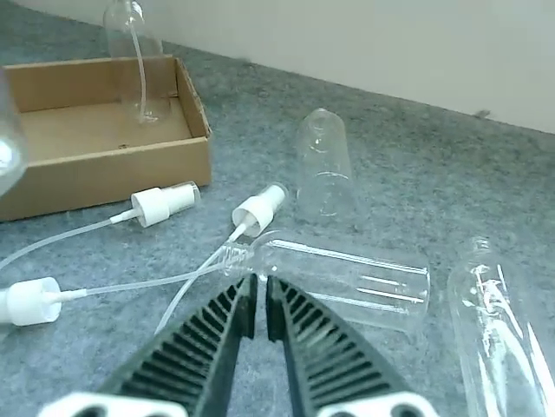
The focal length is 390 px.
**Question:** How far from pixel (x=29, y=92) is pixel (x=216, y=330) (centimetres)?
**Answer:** ~33.8 cm.

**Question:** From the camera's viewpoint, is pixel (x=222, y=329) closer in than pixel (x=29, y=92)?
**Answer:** Yes.

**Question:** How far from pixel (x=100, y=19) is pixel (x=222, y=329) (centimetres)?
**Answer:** ~54.1 cm.

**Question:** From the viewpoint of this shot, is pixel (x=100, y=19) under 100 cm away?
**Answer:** Yes.

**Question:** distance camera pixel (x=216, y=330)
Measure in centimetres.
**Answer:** ~10.1 cm.

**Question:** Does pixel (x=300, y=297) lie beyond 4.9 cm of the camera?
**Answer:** Yes.

